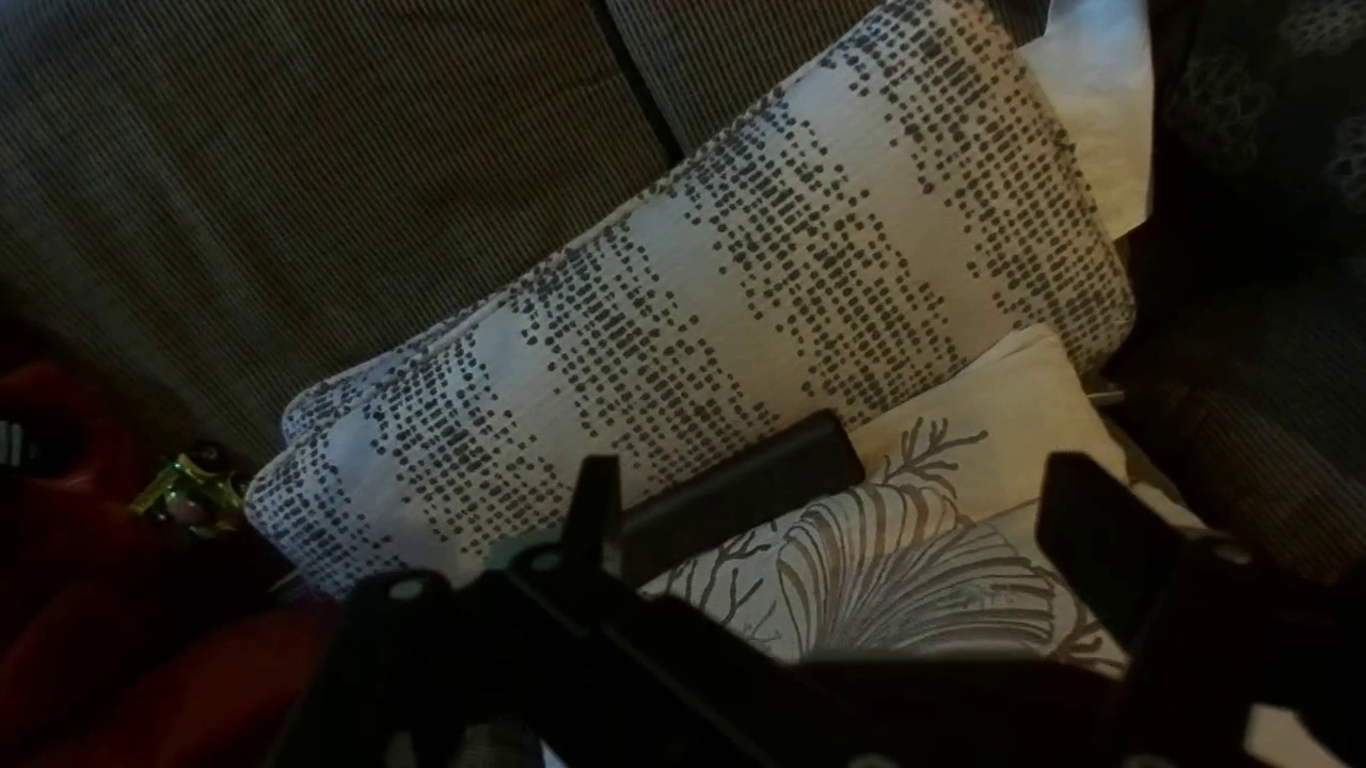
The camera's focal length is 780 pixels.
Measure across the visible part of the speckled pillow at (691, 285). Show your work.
Actual span ≈ 53.7 cm
Opposite edges: (315, 413), (1072, 156)
Apparent span = √((1072 − 315)² + (413 − 156)²) = 799 px
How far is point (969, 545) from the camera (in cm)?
43.5
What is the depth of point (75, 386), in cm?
59.4
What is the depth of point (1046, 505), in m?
0.159
